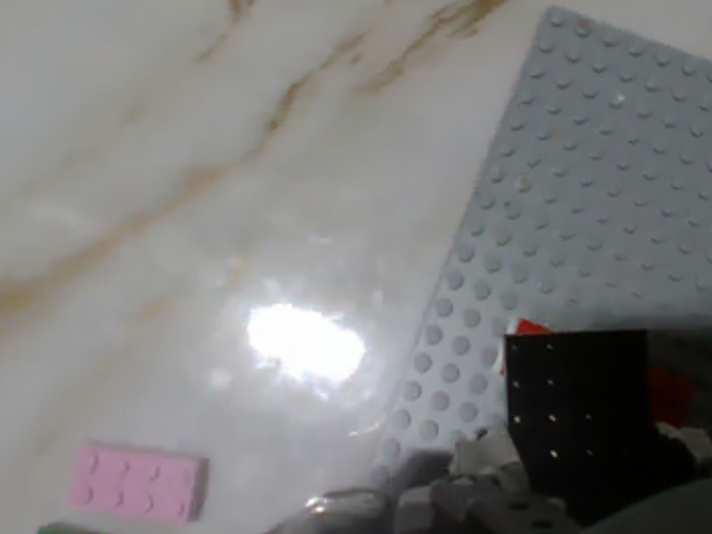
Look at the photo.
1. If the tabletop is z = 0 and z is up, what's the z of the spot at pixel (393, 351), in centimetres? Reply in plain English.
The spot at pixel (393, 351) is 0.0cm above the tabletop.
